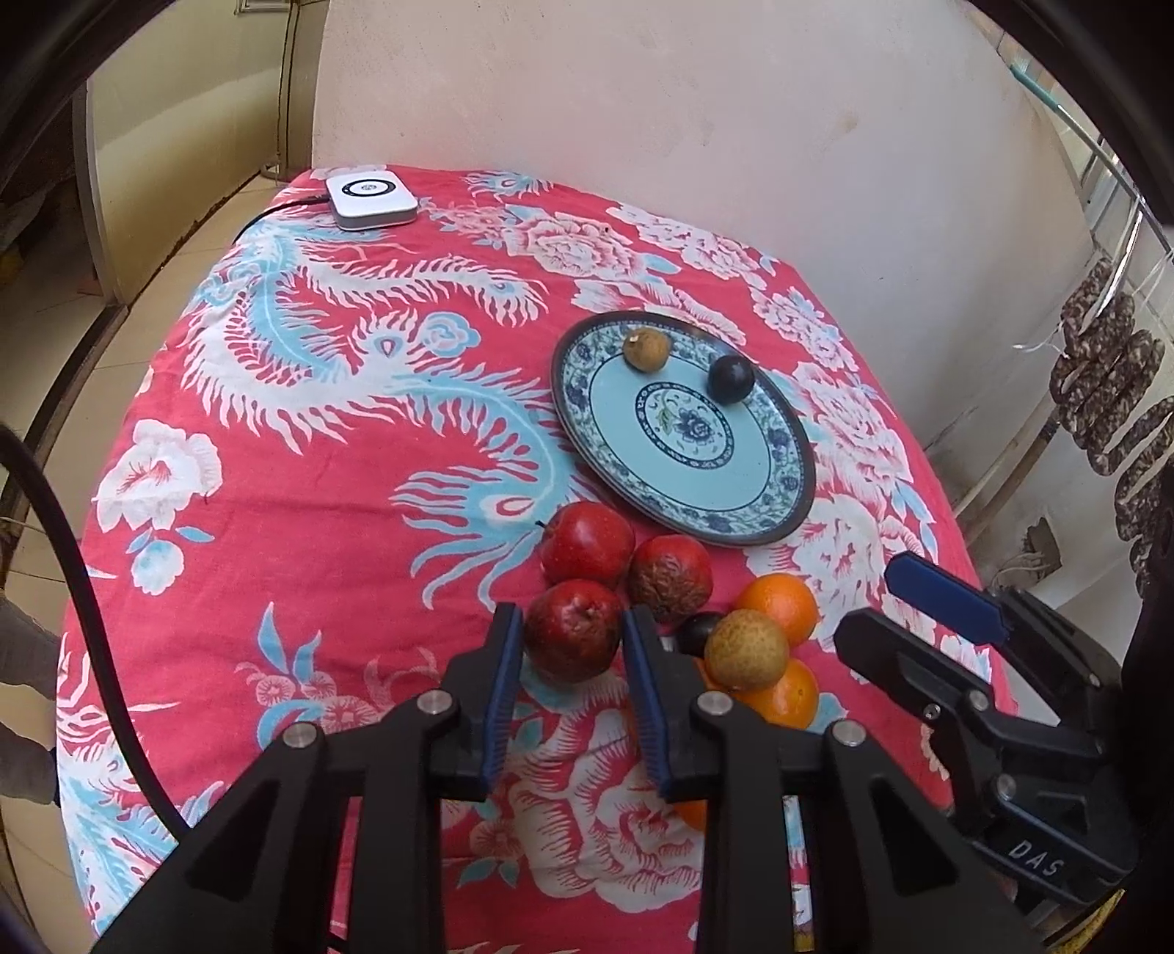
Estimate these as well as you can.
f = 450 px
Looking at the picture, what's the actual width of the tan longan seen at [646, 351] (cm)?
2.5
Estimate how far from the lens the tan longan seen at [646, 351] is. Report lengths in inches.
8.5
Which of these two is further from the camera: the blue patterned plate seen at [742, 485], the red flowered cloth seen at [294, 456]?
blue patterned plate
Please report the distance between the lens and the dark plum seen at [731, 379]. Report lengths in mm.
224
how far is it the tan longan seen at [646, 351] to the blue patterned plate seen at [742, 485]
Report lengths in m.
0.082
